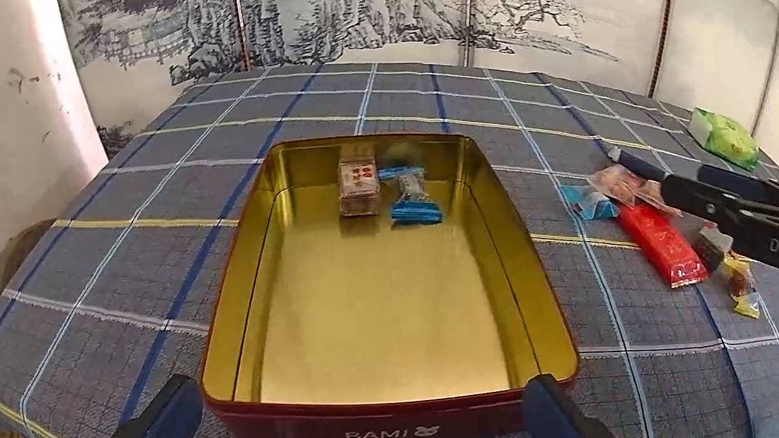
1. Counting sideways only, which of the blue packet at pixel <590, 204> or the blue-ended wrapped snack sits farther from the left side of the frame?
The blue packet
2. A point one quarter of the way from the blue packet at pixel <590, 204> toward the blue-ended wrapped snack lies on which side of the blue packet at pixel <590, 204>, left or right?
Left
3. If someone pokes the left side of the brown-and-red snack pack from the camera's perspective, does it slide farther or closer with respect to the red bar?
Closer
